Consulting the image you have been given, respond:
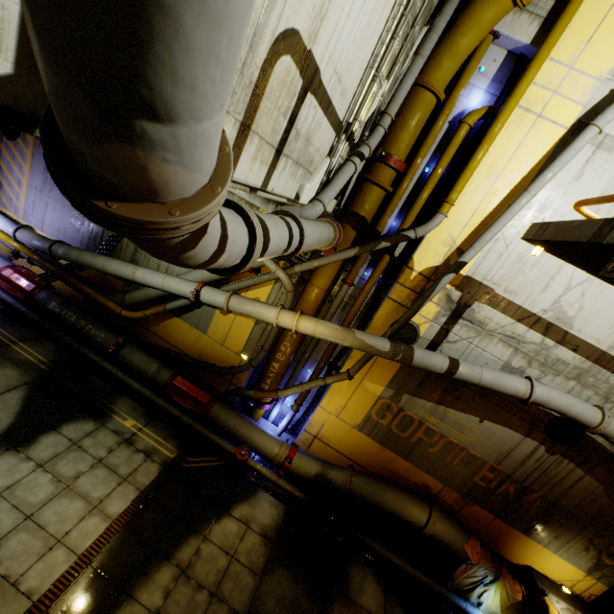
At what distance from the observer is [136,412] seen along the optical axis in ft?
28.7

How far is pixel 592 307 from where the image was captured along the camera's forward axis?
7.12 meters

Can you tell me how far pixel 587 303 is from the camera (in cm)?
712

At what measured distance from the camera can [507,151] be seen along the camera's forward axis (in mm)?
6852

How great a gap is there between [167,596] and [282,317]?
591 cm

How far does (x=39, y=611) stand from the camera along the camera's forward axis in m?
4.87

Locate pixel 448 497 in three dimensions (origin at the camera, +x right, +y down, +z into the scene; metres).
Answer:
(4.23, 5.69, 9.17)

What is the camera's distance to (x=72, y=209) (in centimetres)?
1033

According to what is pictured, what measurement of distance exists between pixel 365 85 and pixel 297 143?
1.77 metres

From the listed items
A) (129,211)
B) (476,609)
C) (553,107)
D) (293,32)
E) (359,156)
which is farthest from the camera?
(476,609)

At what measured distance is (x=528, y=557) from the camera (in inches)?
352

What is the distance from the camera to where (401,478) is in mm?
9430

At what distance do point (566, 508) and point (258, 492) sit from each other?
8375 millimetres

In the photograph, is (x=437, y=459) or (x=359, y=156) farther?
(x=437, y=459)

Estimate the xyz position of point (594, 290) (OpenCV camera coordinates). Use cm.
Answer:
(658, -38, 703)

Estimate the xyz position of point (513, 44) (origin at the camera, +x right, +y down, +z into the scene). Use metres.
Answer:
(4.42, -5.61, 6.56)

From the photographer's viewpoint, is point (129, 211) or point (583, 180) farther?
point (583, 180)

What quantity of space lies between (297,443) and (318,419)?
1219mm

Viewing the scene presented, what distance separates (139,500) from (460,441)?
27.2ft

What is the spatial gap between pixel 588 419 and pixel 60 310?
1452 centimetres

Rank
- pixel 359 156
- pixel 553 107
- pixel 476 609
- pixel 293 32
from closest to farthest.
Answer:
pixel 293 32
pixel 359 156
pixel 553 107
pixel 476 609

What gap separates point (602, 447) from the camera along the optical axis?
7746mm
